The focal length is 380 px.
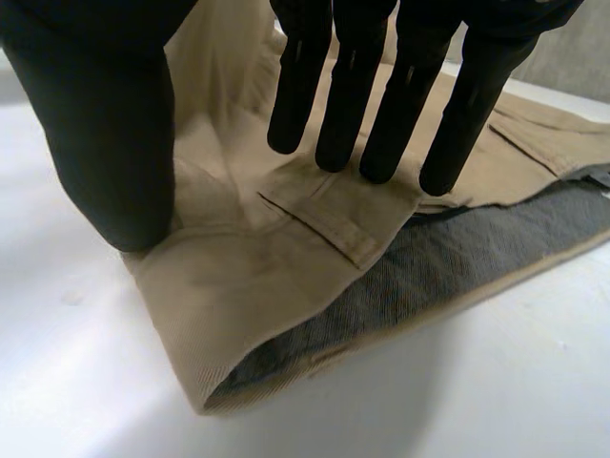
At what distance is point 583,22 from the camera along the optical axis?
555mm

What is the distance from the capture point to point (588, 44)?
56.0cm
